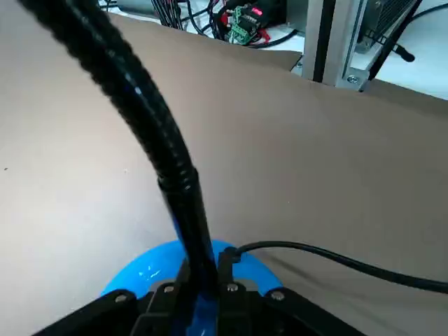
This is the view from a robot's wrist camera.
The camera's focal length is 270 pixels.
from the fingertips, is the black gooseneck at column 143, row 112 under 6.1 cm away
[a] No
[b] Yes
a
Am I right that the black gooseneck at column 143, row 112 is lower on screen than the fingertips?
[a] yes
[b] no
b
